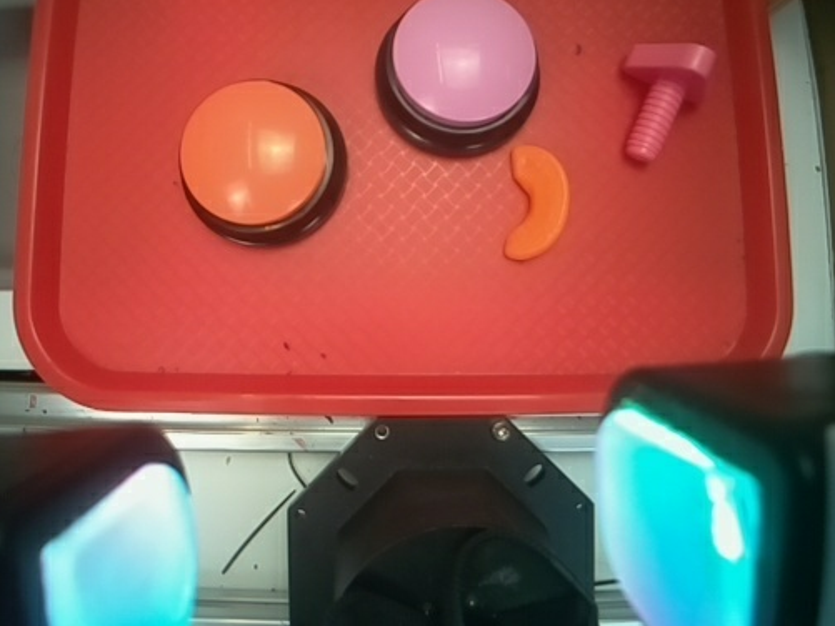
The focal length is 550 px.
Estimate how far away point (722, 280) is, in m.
0.301
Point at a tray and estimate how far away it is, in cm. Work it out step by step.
Pixel: (392, 337)
Edge pixels: (25, 141), (779, 141)
Span in pixels = 779 - 25 = 754 px
Real span ~ 41.1 cm
Depth = focal length * real span / span in pixels = 550 * 41.1 / 754 = 30.0 cm
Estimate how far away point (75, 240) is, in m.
0.294
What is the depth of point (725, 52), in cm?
31.2
